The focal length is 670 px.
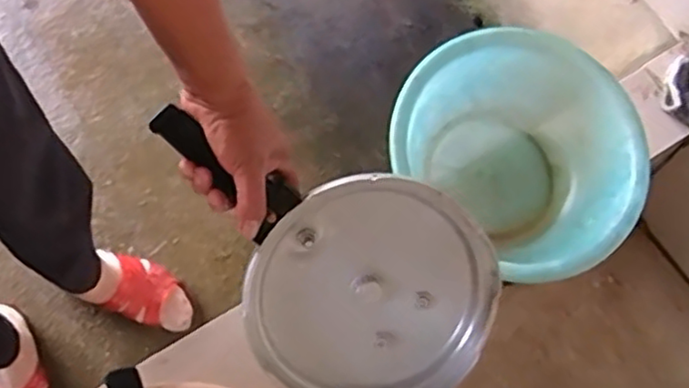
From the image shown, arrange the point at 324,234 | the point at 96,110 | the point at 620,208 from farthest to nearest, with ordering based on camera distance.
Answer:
the point at 96,110 > the point at 620,208 > the point at 324,234

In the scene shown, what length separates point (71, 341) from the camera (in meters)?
1.03

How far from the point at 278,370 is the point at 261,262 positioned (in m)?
0.10

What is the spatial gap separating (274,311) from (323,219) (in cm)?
9.6

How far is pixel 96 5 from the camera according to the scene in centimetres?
124.0

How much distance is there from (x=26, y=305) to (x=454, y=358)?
0.74 metres

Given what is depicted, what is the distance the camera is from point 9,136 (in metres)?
0.61

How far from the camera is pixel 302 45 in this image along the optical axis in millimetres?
1250

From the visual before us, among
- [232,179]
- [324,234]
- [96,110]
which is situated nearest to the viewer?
[232,179]

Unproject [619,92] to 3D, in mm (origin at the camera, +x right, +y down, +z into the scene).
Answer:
(285, -105, 696)

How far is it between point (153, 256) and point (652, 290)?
0.77 m

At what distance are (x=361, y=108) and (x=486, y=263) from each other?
2.118 feet

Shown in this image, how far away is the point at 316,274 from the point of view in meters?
0.60

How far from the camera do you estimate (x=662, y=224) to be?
96.7 centimetres

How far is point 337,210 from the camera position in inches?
22.89

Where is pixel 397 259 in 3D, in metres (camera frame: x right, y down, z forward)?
(0.048, 0.059, 0.602)

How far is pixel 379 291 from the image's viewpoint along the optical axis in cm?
61.0

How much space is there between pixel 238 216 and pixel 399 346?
205 millimetres

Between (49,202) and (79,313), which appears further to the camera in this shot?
(79,313)

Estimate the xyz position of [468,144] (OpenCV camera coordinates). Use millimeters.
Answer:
(143, -57, 774)

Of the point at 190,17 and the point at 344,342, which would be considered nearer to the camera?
the point at 190,17

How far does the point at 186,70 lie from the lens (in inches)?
19.29

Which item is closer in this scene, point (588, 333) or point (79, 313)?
point (588, 333)
